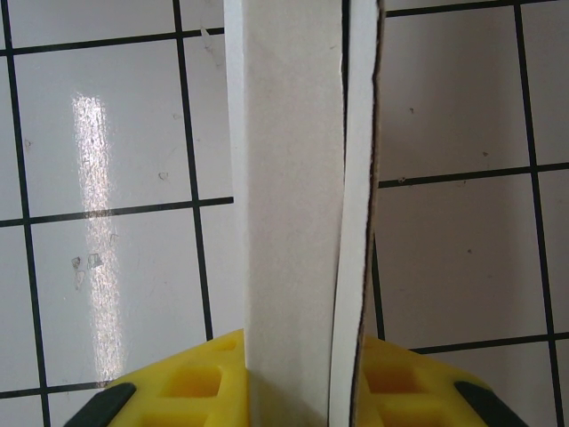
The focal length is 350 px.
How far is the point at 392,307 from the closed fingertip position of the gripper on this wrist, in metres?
0.130

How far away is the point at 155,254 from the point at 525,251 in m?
0.218

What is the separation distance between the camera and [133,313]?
205 millimetres

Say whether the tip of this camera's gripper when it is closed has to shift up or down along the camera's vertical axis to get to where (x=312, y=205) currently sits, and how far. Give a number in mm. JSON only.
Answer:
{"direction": "up", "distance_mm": 37}

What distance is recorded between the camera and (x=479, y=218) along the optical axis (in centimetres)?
20.6

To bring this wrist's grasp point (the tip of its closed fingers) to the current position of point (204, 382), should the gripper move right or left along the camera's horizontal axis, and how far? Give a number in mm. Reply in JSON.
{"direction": "left", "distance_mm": 19}

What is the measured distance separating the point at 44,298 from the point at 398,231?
0.694 ft

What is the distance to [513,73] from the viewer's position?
206 millimetres

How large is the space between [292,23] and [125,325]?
195mm

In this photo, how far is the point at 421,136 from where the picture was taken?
0.206 meters

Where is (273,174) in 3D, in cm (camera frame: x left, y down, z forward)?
(0.2, -0.8, 6.8)

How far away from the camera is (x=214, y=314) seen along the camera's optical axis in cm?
20.5

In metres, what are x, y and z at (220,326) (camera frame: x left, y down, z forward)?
(0.038, 0.064, 0.205)

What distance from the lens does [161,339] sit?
20.5 centimetres

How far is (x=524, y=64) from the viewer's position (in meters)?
0.206

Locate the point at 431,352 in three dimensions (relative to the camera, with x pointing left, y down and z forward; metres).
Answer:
(-0.087, 0.080, 0.205)

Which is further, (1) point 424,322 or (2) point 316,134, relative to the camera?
(1) point 424,322

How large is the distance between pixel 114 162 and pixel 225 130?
68mm

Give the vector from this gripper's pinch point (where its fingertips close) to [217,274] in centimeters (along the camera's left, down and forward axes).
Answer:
(4.1, -0.1, 11.2)

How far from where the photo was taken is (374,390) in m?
0.067

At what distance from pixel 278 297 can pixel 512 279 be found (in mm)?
194

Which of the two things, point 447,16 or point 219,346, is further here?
point 447,16

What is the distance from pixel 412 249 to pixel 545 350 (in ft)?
0.324

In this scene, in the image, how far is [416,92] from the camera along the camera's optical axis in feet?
0.675
